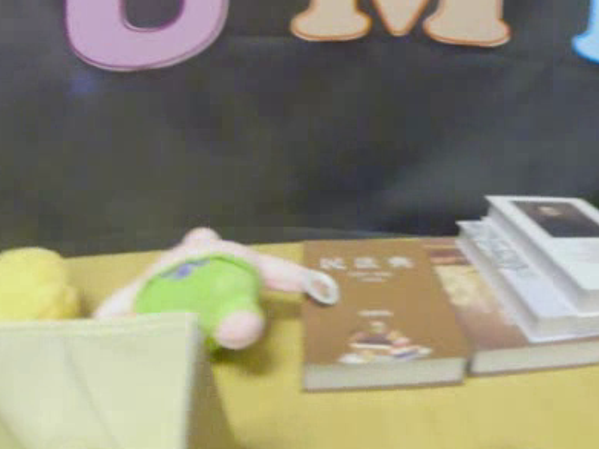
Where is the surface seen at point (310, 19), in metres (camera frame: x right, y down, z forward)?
(-0.002, -0.352, 0.693)

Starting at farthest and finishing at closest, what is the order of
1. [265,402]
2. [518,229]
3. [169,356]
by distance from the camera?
1. [518,229]
2. [265,402]
3. [169,356]

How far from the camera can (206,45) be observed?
70.7 cm

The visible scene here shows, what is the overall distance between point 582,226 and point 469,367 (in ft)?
0.946

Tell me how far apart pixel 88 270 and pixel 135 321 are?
50.4 cm

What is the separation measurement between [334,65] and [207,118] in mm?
209

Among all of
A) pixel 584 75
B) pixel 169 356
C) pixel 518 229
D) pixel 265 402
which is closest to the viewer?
pixel 169 356

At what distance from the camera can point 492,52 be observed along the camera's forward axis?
2.340 ft

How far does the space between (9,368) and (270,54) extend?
1.931ft

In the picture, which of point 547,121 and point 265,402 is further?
point 547,121

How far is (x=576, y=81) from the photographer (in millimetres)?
726

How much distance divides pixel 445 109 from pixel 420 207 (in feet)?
0.637

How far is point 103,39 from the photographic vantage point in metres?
0.688

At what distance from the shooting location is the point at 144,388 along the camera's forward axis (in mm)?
318

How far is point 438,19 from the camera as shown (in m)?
0.692

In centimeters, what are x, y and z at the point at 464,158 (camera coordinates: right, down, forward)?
(26.3, -13.1, 78.9)

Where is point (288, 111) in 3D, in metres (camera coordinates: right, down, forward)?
(-0.023, -0.200, 0.756)

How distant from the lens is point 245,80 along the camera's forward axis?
2.405 feet

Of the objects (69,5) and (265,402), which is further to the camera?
(69,5)

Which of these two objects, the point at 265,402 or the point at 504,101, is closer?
the point at 265,402

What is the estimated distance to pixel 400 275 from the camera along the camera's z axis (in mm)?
605

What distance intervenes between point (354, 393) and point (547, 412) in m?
0.194

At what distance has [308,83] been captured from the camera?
73.8cm
